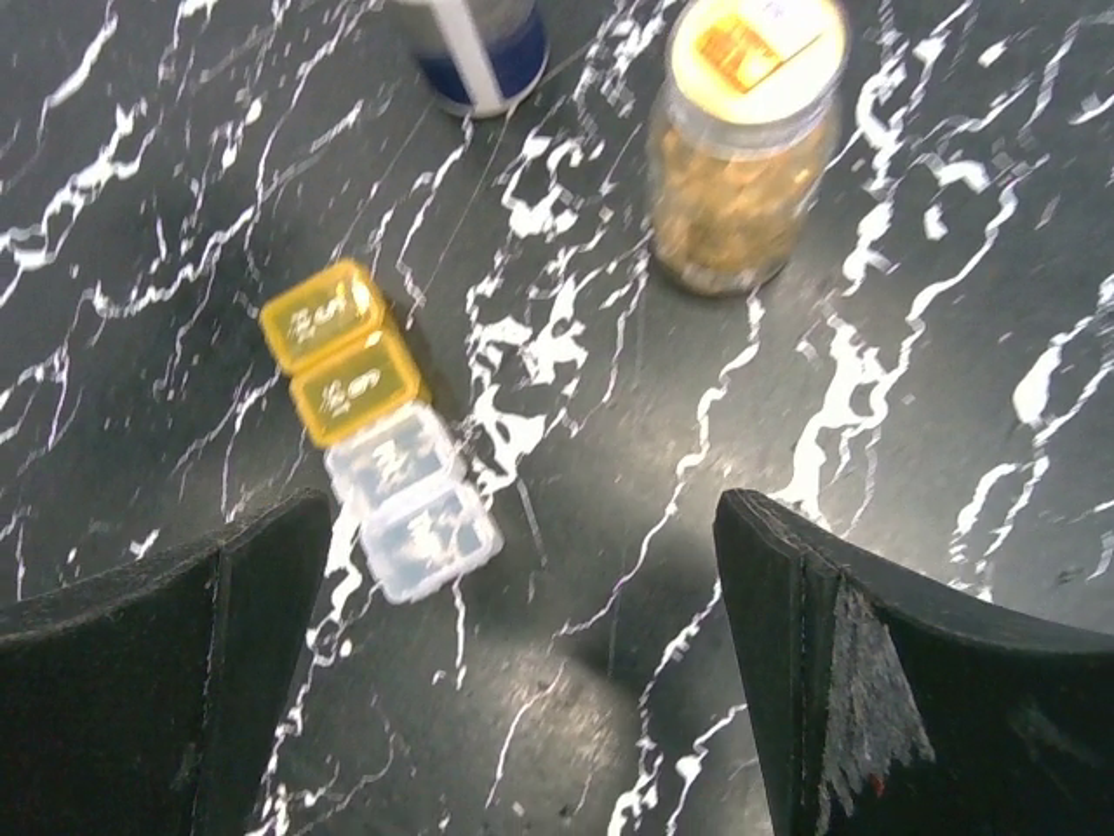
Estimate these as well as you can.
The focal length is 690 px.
the pill box at (338,305) end-to-end length: 4.3cm
depth at the pill box at (338,305): 23.7cm
